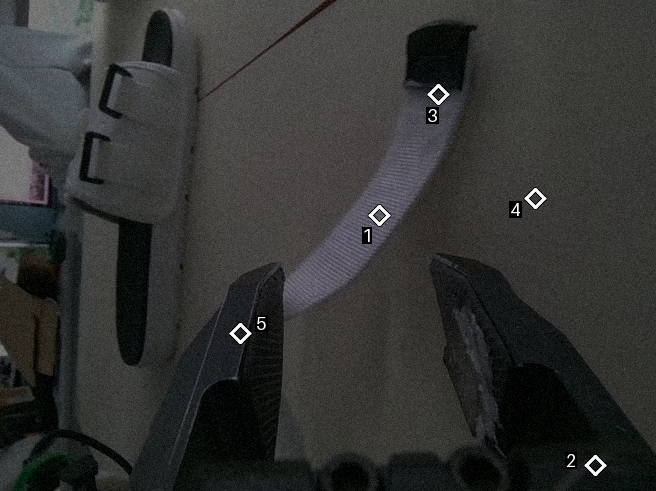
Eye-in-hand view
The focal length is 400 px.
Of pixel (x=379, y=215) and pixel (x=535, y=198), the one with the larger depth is pixel (x=379, y=215).
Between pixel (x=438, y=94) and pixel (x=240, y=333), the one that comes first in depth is pixel (x=240, y=333).
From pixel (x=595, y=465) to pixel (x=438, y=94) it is 9.5 cm.
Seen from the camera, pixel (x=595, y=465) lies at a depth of 5.5 cm.
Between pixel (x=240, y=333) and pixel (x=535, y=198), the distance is 7.1 cm.
